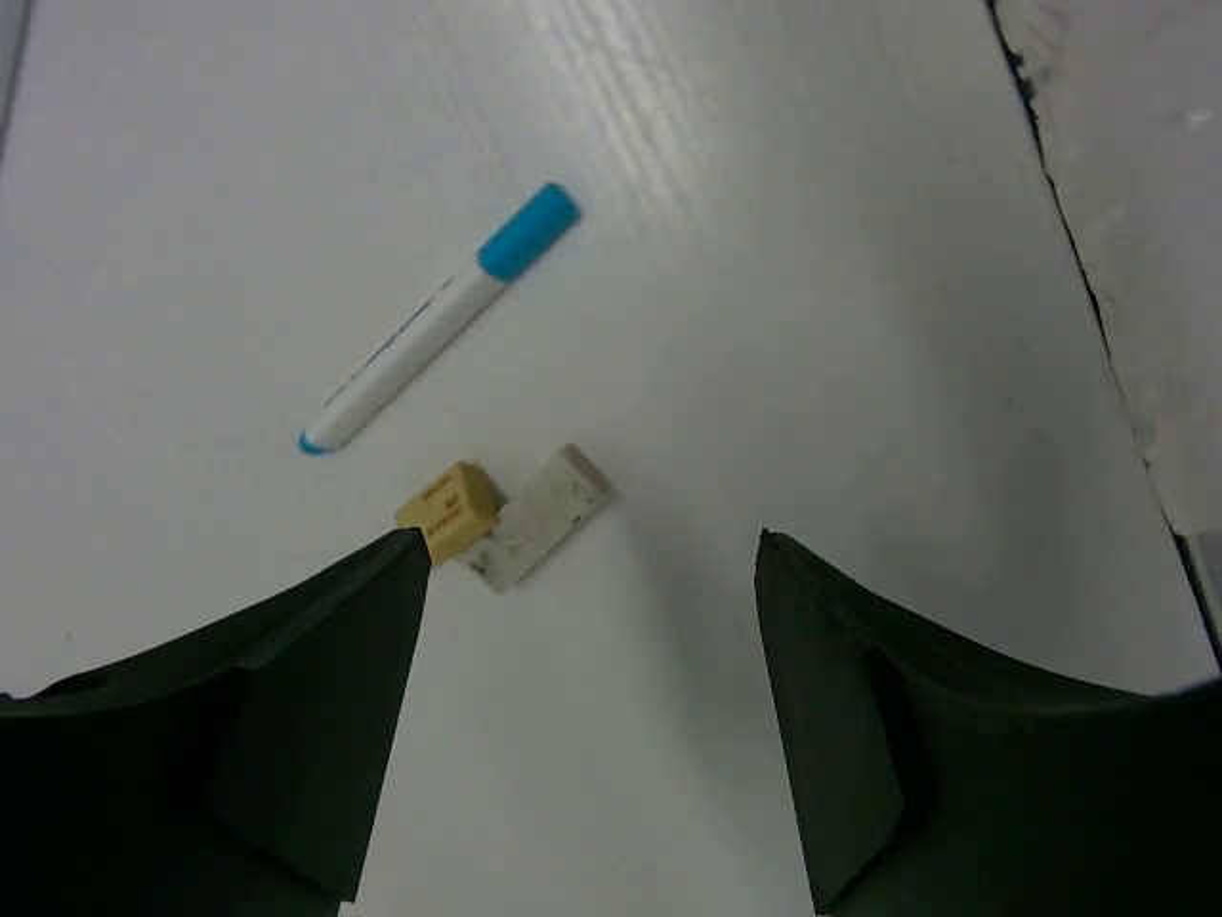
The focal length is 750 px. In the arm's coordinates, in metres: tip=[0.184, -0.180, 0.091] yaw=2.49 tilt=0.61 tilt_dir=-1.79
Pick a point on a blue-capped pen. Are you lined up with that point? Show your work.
Blue-capped pen: at (436, 325)
Spot straight below the gripper: (674, 433)
Gap right in the image ≈ -0.073 m
Gap up in the image ≈ 0.031 m
Image right, in the arm's axes = (cos(yaw), sin(yaw)) = (cos(2.49), sin(2.49)) = (-0.795, 0.606)
Image up, in the arm's axes = (-sin(yaw), cos(yaw)) = (-0.606, -0.795)
Move = gap right * image right + gap up * image up = -0.073 * (-0.795, 0.606) + 0.031 * (-0.606, -0.795) = (0.039, -0.069) m
New position = tip + move = (0.184, -0.180) + (0.039, -0.069) = (0.223, -0.249) m
Distance to move = sqrt(0.039^2 + (-0.069)^2) = 0.079 m
Lined up (within 0.02 m)? 0.079 >= 0.02, so no
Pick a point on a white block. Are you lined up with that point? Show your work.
White block: at (547, 516)
Spot straight below the gripper: (674, 433)
Gap right in the image ≈ -0.037 m
Gap up in the image ≈ -0.027 m
Image right, in the arm's axes = (cos(yaw), sin(yaw)) = (cos(2.49), sin(2.49)) = (-0.795, 0.606)
Image up, in the arm's axes = (-sin(yaw), cos(yaw)) = (-0.606, -0.795)
Move = gap right * image right + gap up * image up = -0.037 * (-0.795, 0.606) + (-0.027) * (-0.606, -0.795) = (0.046, -0.001) m
New position = tip + move = (0.184, -0.180) + (0.046, -0.001) = (0.230, -0.181) m
Distance to move = sqrt(0.046^2 + (-0.001)^2) = 0.046 m
Lined up (within 0.02 m)? 0.046 >= 0.02, so no
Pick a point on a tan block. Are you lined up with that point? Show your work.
Tan block: at (453, 511)
Spot straight below the gripper: (674, 433)
Gap right in the image ≈ -0.065 m
Gap up in the image ≈ -0.024 m
Image right, in the arm's axes = (cos(yaw), sin(yaw)) = (cos(2.49), sin(2.49)) = (-0.795, 0.606)
Image up, in the arm's axes = (-sin(yaw), cos(yaw)) = (-0.606, -0.795)
Move = gap right * image right + gap up * image up = -0.065 * (-0.795, 0.606) + (-0.024) * (-0.606, -0.795) = (0.066, -0.020) m
New position = tip + move = (0.184, -0.180) + (0.066, -0.020) = (0.250, -0.200) m
Distance to move = sqrt(0.066^2 + (-0.020)^2) = 0.069 m
Lined up (within 0.02 m)? 0.069 >= 0.02, so no
